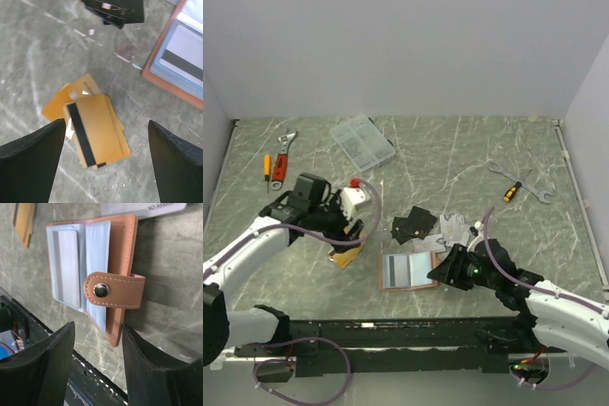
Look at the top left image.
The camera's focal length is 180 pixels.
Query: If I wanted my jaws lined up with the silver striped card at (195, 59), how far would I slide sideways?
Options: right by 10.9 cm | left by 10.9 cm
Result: right by 10.9 cm
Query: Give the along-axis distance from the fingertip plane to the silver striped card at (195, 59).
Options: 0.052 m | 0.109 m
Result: 0.109 m
